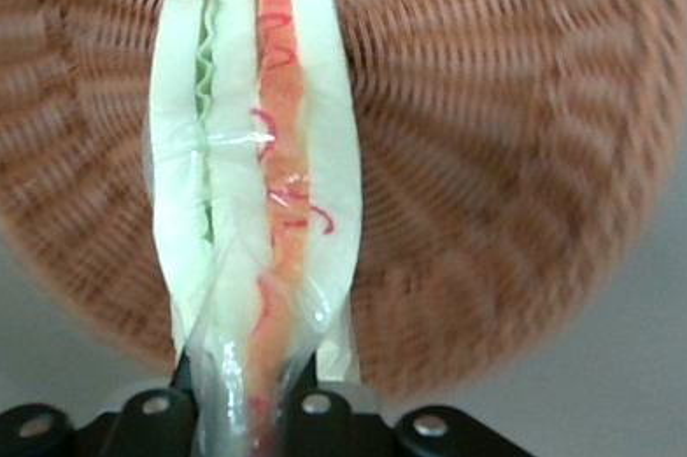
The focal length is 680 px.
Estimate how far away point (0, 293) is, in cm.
37.3
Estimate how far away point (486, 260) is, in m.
0.29
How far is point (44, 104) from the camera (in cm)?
31.5
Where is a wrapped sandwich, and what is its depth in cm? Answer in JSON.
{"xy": [256, 158], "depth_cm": 15.7}
